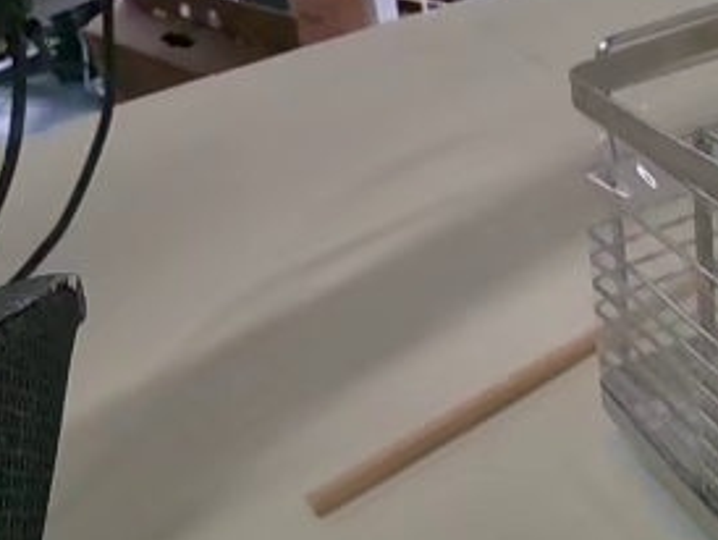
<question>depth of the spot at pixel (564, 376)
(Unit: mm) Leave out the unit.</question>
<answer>411</answer>
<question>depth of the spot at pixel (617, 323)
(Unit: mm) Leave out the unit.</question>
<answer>343</answer>
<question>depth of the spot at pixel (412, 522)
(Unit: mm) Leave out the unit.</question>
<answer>360</answer>
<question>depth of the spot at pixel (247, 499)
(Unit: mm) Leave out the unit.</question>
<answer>378</answer>
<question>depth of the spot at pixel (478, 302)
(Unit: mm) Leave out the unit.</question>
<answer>459</answer>
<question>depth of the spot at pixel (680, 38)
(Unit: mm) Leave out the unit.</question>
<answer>305</answer>
